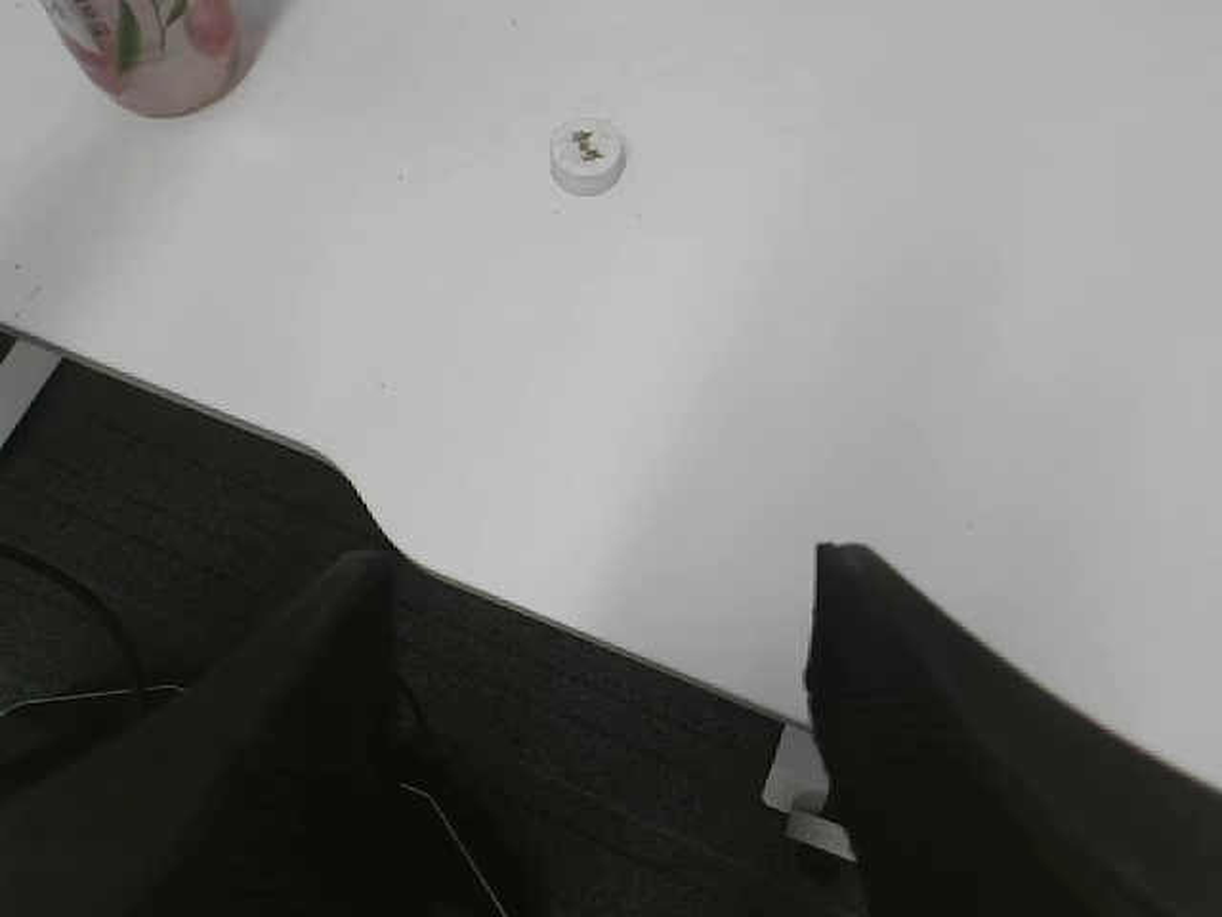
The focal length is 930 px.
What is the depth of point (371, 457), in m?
0.338
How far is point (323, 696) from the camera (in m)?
0.094
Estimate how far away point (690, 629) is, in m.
0.316
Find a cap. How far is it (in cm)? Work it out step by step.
Location: (587, 155)
Opposite edges: (550, 157), (625, 157)
Size in pixels = 625 − 550 = 75 px
Real size ≈ 3.0 cm
Distance = focal length × real size ÷ size in pixels = 930 × 3.0 ÷ 75 = 37.2 cm
